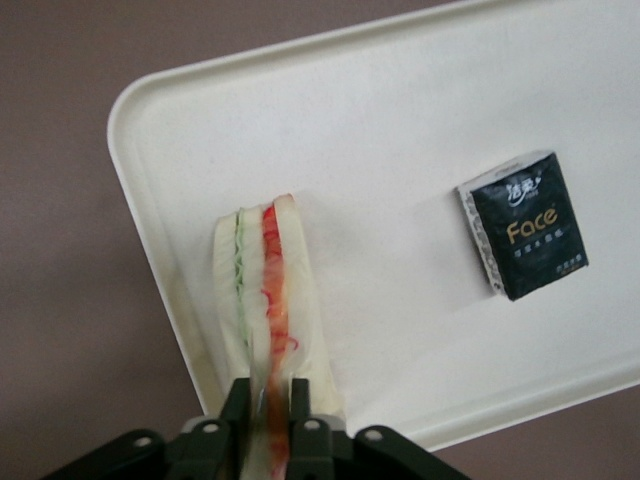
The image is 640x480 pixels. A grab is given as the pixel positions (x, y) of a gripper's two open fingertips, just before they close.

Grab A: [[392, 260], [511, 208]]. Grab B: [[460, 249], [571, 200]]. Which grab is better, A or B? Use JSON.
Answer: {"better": "B", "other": "finger_hits_object"}

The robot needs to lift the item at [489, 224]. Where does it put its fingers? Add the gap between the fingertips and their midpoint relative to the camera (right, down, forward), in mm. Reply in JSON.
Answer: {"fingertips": [[452, 242], [574, 194]], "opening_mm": 85, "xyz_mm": [120, -17, 242]}

